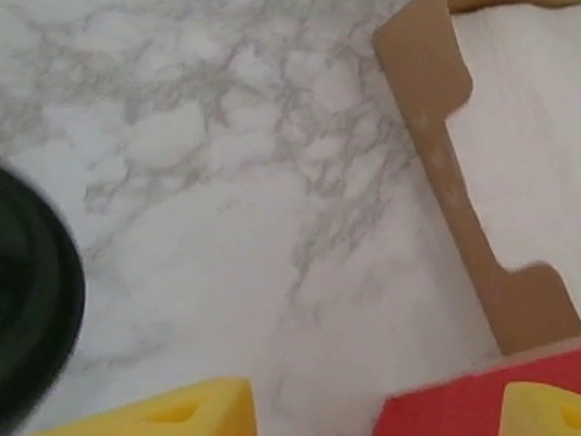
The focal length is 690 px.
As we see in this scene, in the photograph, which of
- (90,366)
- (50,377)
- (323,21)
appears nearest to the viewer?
(50,377)

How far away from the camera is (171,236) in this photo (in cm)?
28.3

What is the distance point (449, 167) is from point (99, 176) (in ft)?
0.539

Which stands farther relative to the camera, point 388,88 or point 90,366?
point 388,88

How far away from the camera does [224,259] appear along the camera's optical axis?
29.0 cm

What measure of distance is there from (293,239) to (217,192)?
39 mm

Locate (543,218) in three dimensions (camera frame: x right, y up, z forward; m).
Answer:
(0.134, -0.001, 0.352)

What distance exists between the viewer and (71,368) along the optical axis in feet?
0.825

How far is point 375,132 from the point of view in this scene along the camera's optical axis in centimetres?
34.8

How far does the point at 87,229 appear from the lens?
26.9 cm

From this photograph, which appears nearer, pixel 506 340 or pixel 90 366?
pixel 90 366

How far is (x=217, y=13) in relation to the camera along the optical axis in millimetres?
327

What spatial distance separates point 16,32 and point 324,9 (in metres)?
0.151

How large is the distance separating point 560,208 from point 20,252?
28.0 centimetres

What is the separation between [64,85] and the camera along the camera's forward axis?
28.3cm

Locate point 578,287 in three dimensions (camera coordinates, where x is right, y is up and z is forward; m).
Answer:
(0.151, -0.037, 0.346)

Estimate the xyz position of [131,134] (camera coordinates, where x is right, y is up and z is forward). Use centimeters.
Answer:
(-6.4, 3.4, 28.9)

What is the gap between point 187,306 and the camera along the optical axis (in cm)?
27.7

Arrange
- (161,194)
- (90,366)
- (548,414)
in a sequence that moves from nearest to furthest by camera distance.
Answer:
1. (548,414)
2. (90,366)
3. (161,194)

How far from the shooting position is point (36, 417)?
241 mm

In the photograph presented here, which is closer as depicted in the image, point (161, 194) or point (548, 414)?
point (548, 414)

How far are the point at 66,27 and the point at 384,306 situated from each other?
18.2 cm

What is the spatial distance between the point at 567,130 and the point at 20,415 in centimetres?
31.9
